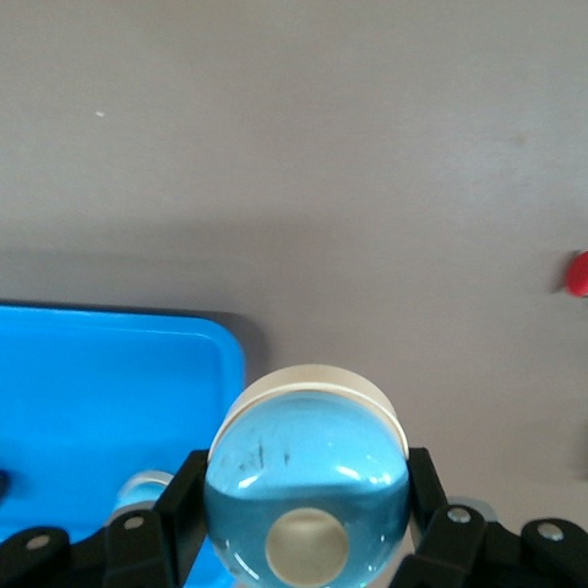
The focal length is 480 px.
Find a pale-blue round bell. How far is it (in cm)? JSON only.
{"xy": [308, 490], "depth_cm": 11.7}
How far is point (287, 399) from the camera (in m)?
0.133
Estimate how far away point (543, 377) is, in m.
0.404
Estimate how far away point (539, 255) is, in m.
0.382
